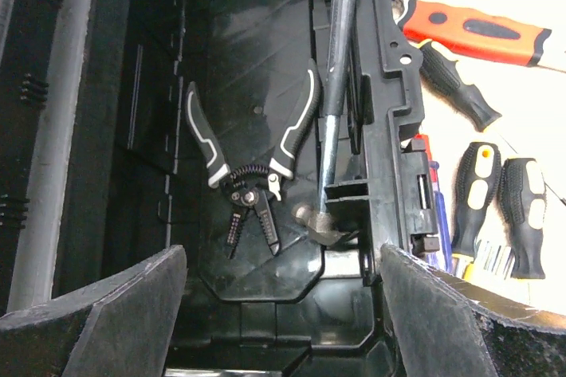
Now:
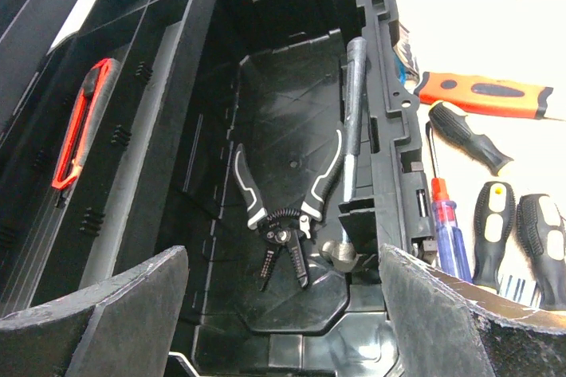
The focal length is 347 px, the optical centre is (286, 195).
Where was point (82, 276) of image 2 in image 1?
[12, 281]
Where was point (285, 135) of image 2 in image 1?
[246, 72]
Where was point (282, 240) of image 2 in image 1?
[249, 202]
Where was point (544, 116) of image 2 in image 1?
[537, 64]
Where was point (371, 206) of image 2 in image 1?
[365, 193]
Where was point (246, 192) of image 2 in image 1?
[204, 144]
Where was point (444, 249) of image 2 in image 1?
hidden
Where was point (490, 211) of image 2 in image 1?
[476, 176]
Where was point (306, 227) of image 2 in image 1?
[276, 188]
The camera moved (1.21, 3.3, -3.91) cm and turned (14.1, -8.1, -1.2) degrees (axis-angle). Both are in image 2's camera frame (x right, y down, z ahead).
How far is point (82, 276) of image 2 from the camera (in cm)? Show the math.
Match in image 1: (12, 281)
Lens distortion: small
With the camera's turn undone = (12, 281) rotated by (-14.1, 8.1, 1.2) degrees = (62, 360)
Disparity in y = 360 - 276 = 84 px
Pixels from centre = 360 - 195 = 165 px
Depth = (focal length · move down - pixels from centre · move ahead) / disparity = (347 · 3.3 - 165 · (-3.91)) / 84 = (1145.1 - (-645.15)) / 84 = 1790.25 / 84 = 21.3 cm
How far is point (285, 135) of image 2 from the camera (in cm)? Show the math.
Match in image 1: (246, 72)
Lens distortion: small
With the camera's turn undone = (246, 72) rotated by (-14.1, 8.1, 1.2) degrees = (298, 162)
Disparity in y = 162 - 135 = 27 px
Pixels from centre = 162 - 195 = -33 px
Depth = (focal length · move down - pixels from centre · move ahead) / disparity = (347 · 3.3 - (-33) · (-3.91)) / 27 = (1145.1 - 129.03) / 27 = 1016.07 / 27 = 37.6 cm
